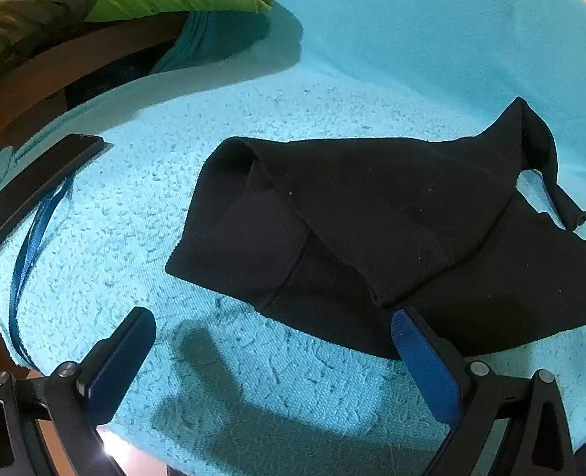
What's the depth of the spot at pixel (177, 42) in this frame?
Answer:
Looks like 0.453 m.
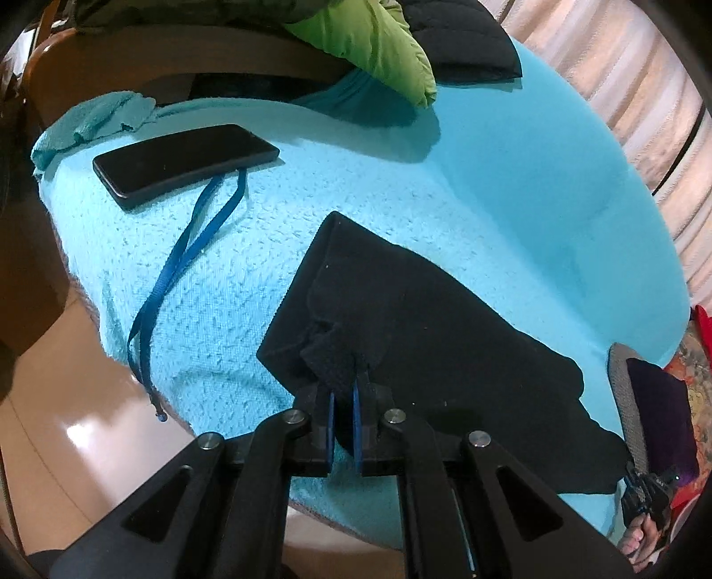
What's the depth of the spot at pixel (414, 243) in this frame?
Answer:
Looks like 0.275 m.
